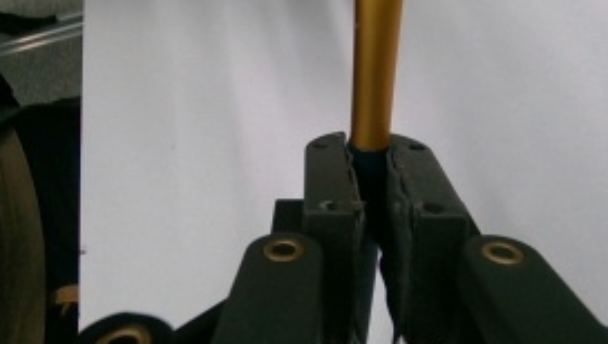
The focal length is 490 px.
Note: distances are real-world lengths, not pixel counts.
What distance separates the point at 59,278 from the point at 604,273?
0.985ft

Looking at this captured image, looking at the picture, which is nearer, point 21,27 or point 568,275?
point 568,275

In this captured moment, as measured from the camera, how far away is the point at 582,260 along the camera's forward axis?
0.174 meters

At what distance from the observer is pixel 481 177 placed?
193mm

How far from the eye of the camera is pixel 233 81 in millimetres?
236

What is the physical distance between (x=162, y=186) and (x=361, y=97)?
0.494ft

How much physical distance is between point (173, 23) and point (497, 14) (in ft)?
0.551

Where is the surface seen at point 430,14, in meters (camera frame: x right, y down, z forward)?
(0.062, -0.078, 0.233)

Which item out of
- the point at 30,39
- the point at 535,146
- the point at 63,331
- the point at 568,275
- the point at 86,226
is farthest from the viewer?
the point at 30,39

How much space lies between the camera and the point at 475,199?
190mm

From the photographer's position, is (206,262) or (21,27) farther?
(21,27)

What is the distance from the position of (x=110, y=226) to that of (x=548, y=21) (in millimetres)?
219

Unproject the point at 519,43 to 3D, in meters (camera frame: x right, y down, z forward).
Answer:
(0.099, -0.059, 0.217)

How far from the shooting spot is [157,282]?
199 mm

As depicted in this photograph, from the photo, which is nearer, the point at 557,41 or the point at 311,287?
the point at 311,287

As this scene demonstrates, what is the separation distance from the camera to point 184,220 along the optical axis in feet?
0.684

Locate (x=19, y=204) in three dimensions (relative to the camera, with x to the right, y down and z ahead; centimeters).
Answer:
(-19.2, 2.1, 33.1)

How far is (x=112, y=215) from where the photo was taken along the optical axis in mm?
216

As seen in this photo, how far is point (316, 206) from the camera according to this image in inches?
3.09

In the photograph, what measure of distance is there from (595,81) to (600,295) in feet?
0.300

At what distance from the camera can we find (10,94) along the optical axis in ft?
1.749

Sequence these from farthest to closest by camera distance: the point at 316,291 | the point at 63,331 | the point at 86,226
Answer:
1. the point at 63,331
2. the point at 86,226
3. the point at 316,291

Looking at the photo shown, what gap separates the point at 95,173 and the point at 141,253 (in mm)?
49
